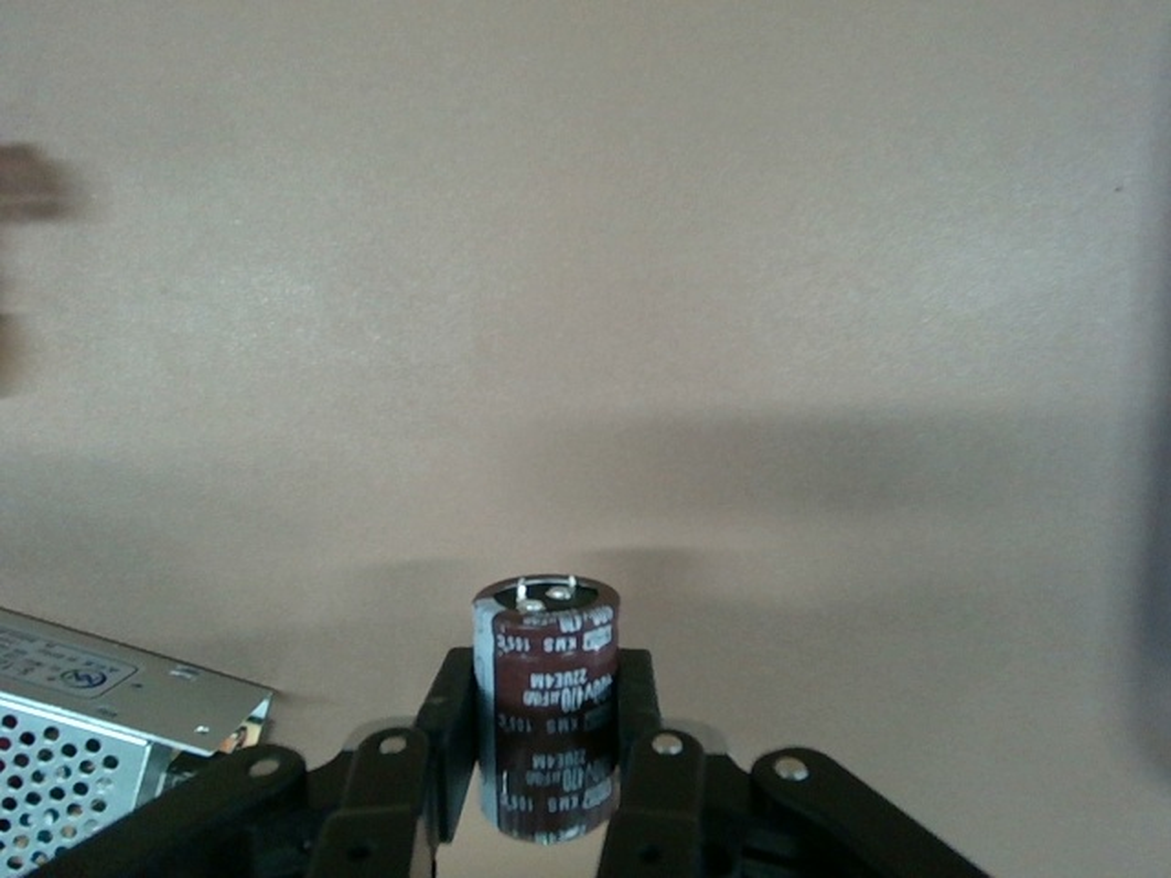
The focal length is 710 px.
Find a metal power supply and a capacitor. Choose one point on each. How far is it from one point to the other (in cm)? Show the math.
Metal power supply: at (107, 723), depth ≈ 17.9 cm
Capacitor: at (546, 630), depth ≈ 13.0 cm
Offset across the image ≈ 12.1 cm
Depth offset = 17.9 - 13.0 = 4.9 cm
Straight-line distance = sqrt(offset across the image^2 + depth offset^2) = sqrt(12.1^2 + 4.9^2) = 13.1 cm
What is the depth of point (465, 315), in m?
0.21
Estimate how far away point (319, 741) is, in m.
0.22
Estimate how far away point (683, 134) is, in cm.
20.8
